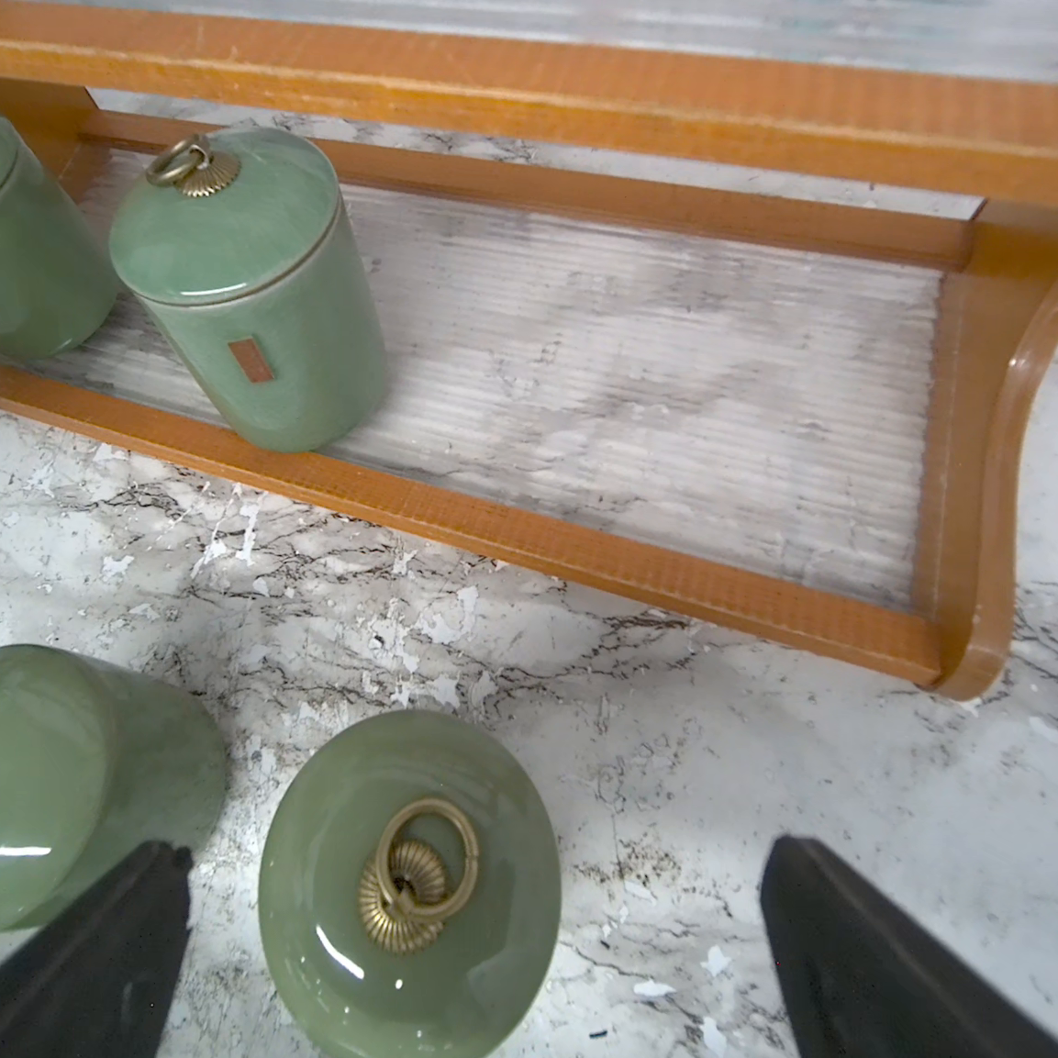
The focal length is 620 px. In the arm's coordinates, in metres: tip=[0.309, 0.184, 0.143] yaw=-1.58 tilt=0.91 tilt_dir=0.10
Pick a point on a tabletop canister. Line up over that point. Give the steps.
Tabletop canister: pixel (410, 935)
Going straight down, the gripper lands at: (490, 869)
Offset right in the image ≈ -0.017 m
Offset up in the image ≈ -0.012 m
Image right, in the arm's axes = (cos(yaw), sin(yaw)) = (cos(-1.58), sin(-1.58)) = (-0.009, -1.000)
Image up, in the arm's axes = (-sin(yaw), cos(yaw)) = (1.000, -0.009)
Move = offset right * image right + offset up * image up = -0.017 * (-0.009, -1.000) + (-0.012) * (1.000, -0.009) = (-0.012, 0.017) m
New position = tip + move = (0.309, 0.184) + (-0.012, 0.017) = (0.297, 0.201) m
Length of the move = sqrt((-0.012)^2 + 0.017^2) = 0.021 m
Lined up to begin with (within 0.02 m)? 0.021 >= 0.02, so no
